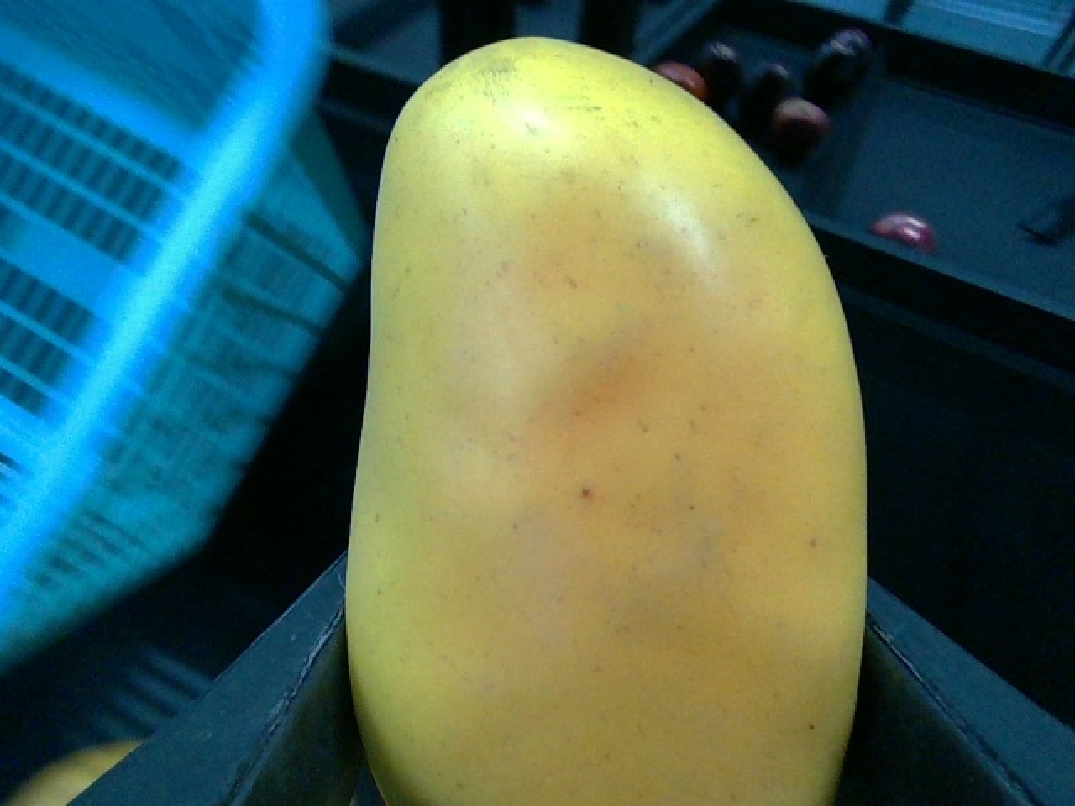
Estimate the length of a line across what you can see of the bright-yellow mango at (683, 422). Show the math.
Actual size ~ 5.4 cm
Endpoints: (363, 422), (862, 422)
Size in the image = 862 - 363 = 499 px
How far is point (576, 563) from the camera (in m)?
0.062
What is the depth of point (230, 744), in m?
0.060
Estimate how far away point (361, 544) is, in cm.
7.3
